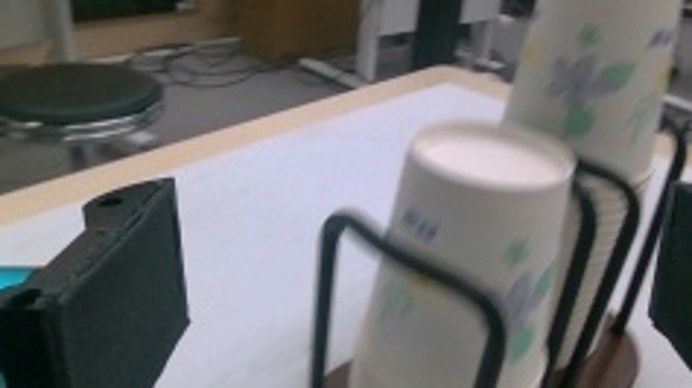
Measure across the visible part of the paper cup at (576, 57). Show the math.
Actual span: about 5.6 cm
Edge pixels: (526, 46), (665, 78)
Apparent span = sqrt((665 - 526)^2 + (78 - 46)^2) = 143 px
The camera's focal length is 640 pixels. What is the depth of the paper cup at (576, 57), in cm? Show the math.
Depth = focal length * actual span / apparent span = 640 * 5.6 / 143 = 25.1 cm
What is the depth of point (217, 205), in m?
0.443
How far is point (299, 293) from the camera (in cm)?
36.5
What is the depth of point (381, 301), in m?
0.225
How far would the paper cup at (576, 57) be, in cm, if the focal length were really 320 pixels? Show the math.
Depth = focal length * actual span / apparent span = 320 * 5.6 / 143 = 12.5 cm
